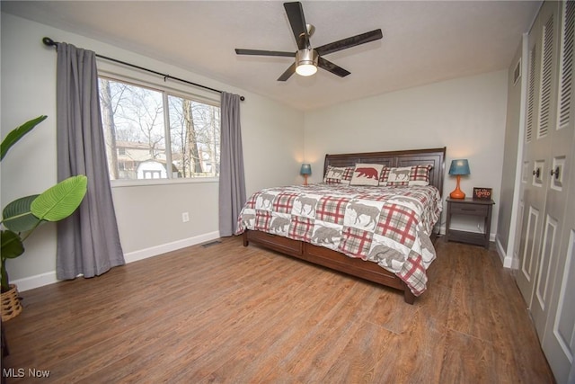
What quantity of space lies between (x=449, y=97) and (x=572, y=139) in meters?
2.65

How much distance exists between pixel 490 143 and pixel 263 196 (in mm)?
3232

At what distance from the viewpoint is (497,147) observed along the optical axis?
9.66 feet

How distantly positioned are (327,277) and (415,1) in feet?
8.14

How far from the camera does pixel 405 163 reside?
11.5 ft

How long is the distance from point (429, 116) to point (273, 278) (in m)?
3.44

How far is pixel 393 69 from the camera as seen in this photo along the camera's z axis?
9.40ft

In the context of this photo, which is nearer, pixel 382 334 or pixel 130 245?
pixel 382 334

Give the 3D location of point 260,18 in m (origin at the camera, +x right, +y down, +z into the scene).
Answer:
(-0.25, -1.55, 1.92)

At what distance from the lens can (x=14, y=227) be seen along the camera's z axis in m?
1.55

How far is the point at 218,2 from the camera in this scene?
5.72 feet

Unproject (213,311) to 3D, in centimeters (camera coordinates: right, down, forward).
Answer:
(-56, 91, 163)

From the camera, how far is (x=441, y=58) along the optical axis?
2588 mm

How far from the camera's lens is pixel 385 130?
3846mm

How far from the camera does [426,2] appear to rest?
5.63ft

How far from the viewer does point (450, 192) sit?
3.27m

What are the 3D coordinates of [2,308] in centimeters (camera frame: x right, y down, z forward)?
(-197, 80, 148)

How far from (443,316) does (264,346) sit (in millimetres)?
1284

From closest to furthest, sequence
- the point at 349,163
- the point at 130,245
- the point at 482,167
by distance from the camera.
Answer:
1. the point at 130,245
2. the point at 482,167
3. the point at 349,163

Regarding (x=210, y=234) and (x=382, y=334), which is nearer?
(x=382, y=334)

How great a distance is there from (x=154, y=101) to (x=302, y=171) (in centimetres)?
288

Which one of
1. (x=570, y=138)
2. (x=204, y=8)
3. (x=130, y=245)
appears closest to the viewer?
(x=570, y=138)

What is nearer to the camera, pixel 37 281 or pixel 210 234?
pixel 37 281
